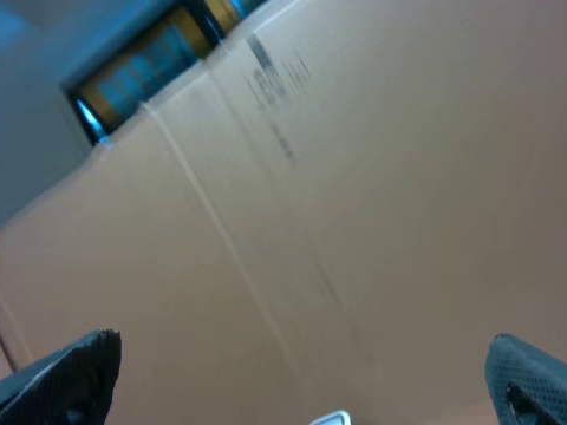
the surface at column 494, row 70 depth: 55.8 cm
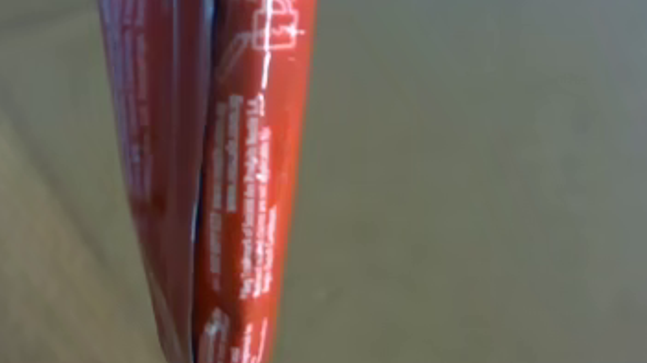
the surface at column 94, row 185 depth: 28.8 cm
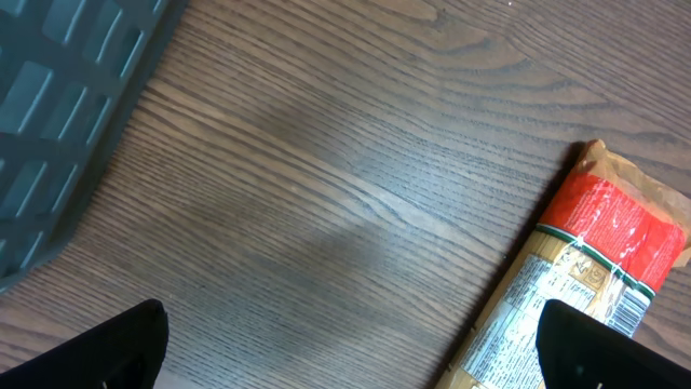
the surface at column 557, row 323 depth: 8.2 cm
